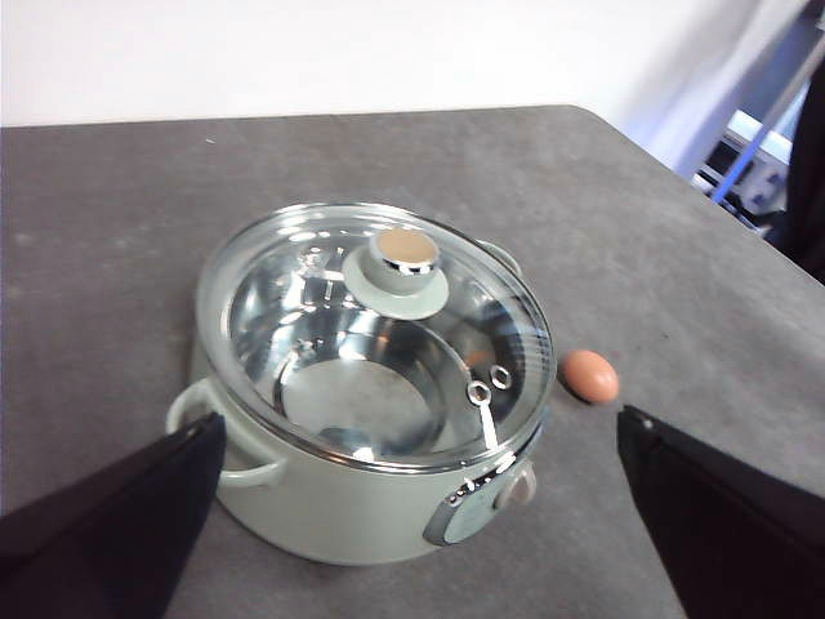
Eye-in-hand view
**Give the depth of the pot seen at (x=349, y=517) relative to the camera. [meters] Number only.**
0.338

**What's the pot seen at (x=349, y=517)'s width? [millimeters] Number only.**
215

